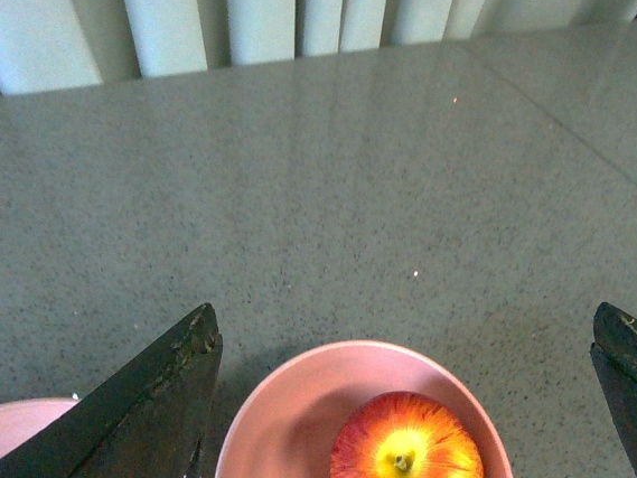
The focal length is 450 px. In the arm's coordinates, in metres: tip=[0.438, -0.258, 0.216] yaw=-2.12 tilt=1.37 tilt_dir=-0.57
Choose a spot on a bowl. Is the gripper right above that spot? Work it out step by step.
Bowl: pixel (281, 412)
Going straight down, the gripper lands: below the image
Gap right in the image ~ -0.024 m
Gap up in the image ~ 0.041 m
Image right, in the arm's axes = (cos(yaw), sin(yaw)) = (cos(-2.12), sin(-2.12)) = (-0.522, -0.853)
Image up, in the arm's axes = (-sin(yaw), cos(yaw)) = (0.853, -0.522)
Move = gap right * image right + gap up * image up = -0.024 * (-0.522, -0.853) + 0.041 * (0.853, -0.522) = (0.048, -0.001) m
Goal = tip + move = (0.438, -0.258) + (0.048, -0.001) = (0.486, -0.259) m
Length of the move = sqrt(0.048**2 + (-0.001)**2) = 0.048 m
Lined up (within 0.02 m)? 0.048 >= 0.02, so no
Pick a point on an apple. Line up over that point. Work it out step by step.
Apple: pixel (405, 448)
Going straight down, the gripper lands: below the image
Gap right in the image ~ 0.029 m
Gap up in the image ~ 0.013 m
Image right, in the arm's axes = (cos(yaw), sin(yaw)) = (cos(-2.12), sin(-2.12)) = (-0.522, -0.853)
Image up, in the arm's axes = (-sin(yaw), cos(yaw)) = (0.853, -0.522)
Move = gap right * image right + gap up * image up = 0.029 * (-0.522, -0.853) + 0.013 * (0.853, -0.522) = (-0.004, -0.032) m
Goal = tip + move = (0.438, -0.258) + (-0.004, -0.032) = (0.434, -0.290) m
Length of the move = sqrt((-0.004)**2 + (-0.032)**2) = 0.032 m
Lined up to begin with (within 0.02 m)? 0.032 >= 0.02, so no
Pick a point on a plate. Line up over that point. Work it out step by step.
Plate: pixel (28, 416)
Going straight down, the gripper lands: below the image
Gap right in the image ~ -0.146 m
Gap up in the image ~ 0.033 m
Image right, in the arm's axes = (cos(yaw), sin(yaw)) = (cos(-2.12), sin(-2.12)) = (-0.522, -0.853)
Image up, in the arm's axes = (-sin(yaw), cos(yaw)) = (0.853, -0.522)
Move = gap right * image right + gap up * image up = -0.146 * (-0.522, -0.853) + 0.033 * (0.853, -0.522) = (0.104, 0.107) m
Goal = tip + move = (0.438, -0.258) + (0.104, 0.107) = (0.542, -0.151) m
Length of the move = sqrt(0.104**2 + 0.107**2) = 0.149 m
Lined up to begin with (within 0.02 m)? 0.149 >= 0.02, so no
